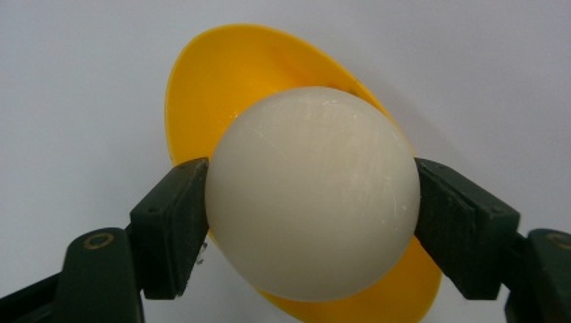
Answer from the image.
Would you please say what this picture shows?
The picture shows a smooth, cream-white rounded object between two black gripper jaws, with a yellow oval dish-like item beneath it on a pale surface.
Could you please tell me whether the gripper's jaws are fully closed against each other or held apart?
The jaws are held apart, with a rounded object between them.
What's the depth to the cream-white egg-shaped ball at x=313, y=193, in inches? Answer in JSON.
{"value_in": 3.1}
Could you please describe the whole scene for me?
A smooth, cream-white, ball-like object is in the middle of the view, with a black gripper jaw on either side of it. Behind it is a bright yellow oval item that looks like a shallow bowl, and the background is a plain, pale grey-white surface.
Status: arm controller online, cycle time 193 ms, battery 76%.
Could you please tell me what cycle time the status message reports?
193 ms
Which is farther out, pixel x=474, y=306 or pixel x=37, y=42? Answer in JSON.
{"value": "pixel x=37, y=42"}
